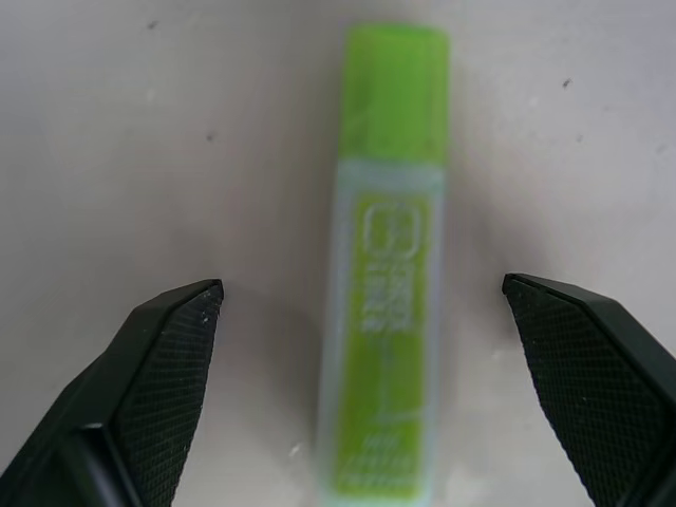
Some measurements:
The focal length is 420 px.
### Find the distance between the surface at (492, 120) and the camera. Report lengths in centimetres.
I'd say 10.8cm.

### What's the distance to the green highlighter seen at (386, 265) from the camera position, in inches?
Estimated at 3.4in.

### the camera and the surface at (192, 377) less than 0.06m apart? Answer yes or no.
No

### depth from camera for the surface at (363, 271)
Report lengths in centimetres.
That's 8.8cm.

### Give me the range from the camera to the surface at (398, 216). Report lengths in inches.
The depth is 3.5in.

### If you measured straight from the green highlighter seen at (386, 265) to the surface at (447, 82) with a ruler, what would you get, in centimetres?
Looks like 5.2cm.

